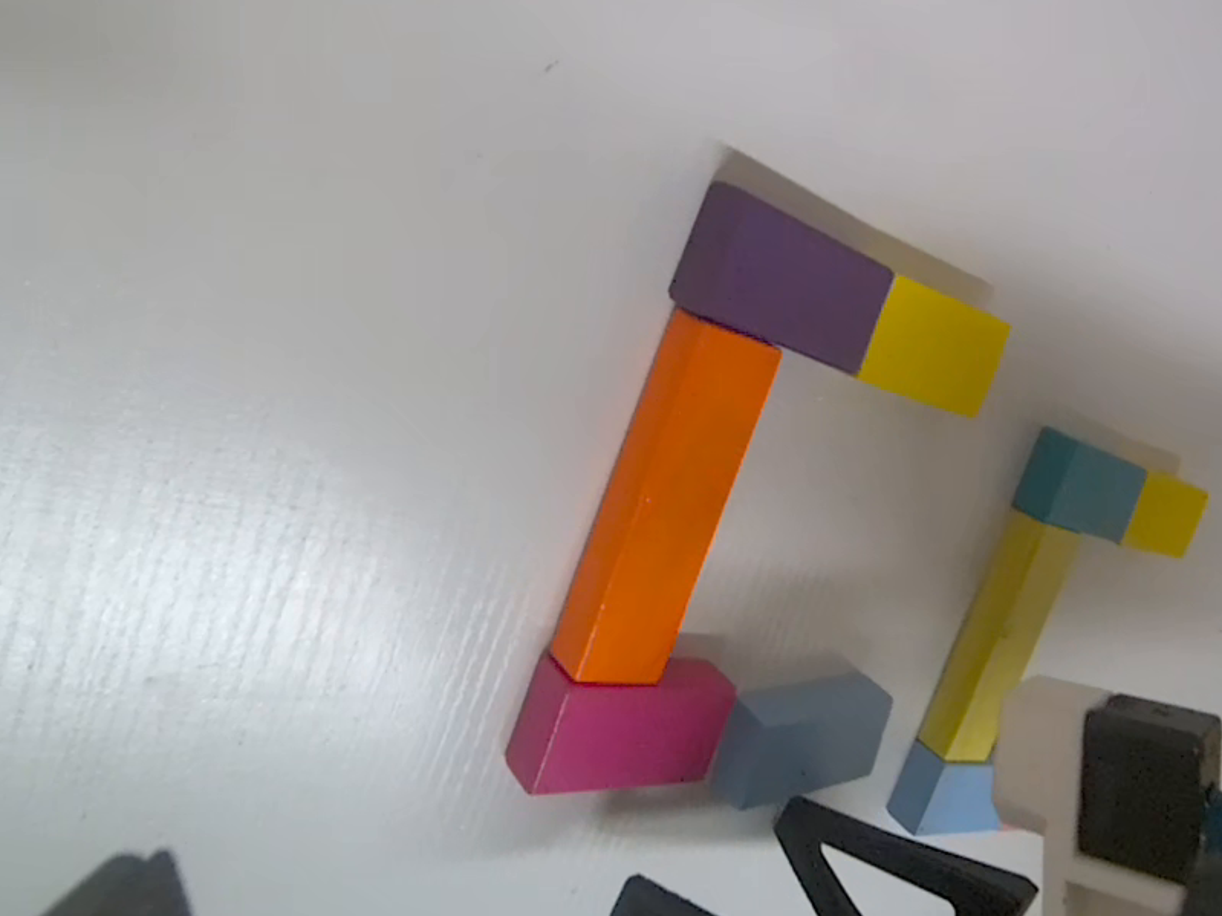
> how far the orange bar at (x=710, y=376) from the purple block at (x=771, y=280)
a: 1.4 centimeters
b: 2.7 centimeters
b
> What is the Euclidean distance between the yellow block at (x=1007, y=618) and the teal block at (x=1077, y=491)?
a: 5.0 centimeters
b: 0.5 centimeters
c: 1.1 centimeters
d: 2.3 centimeters
a
> Please work out how wide the orange bar is.
a: 1.8 centimeters
b: 3.0 centimeters
b
> Can you estimate how long the orange bar is?
a: 8.8 centimeters
b: 19.3 centimeters
a
> For a 7 centimeters opening, is the purple block at (x=771, y=280) narrow enough?
a: Yes
b: No
a
> As seen in the photo, which lies farther from the camera: the purple block at (x=771, y=280) or the teal block at (x=1077, y=491)?
a: the teal block
b: the purple block
a
